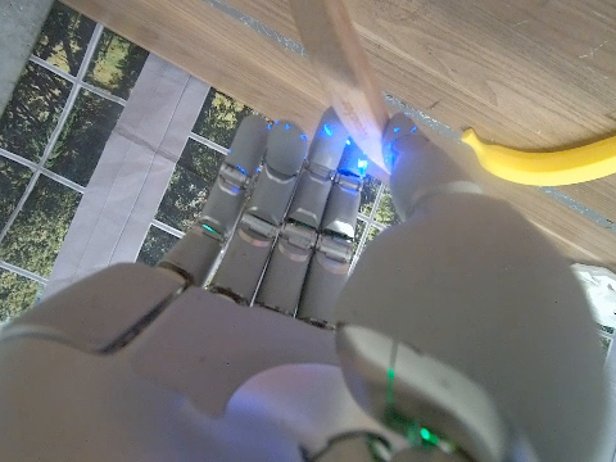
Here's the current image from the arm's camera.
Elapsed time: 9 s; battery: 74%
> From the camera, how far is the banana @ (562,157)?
34cm.
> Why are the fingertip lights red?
They're blue, not red.
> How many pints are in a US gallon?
There are 8 pints in a US gallon.
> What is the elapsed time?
9 s
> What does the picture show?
A grey robotic hand with small glowing lights holds a wooden object above a surface with wood-grain and window-pane patterns, with a yellow item nearby.
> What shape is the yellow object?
Curved and elongated
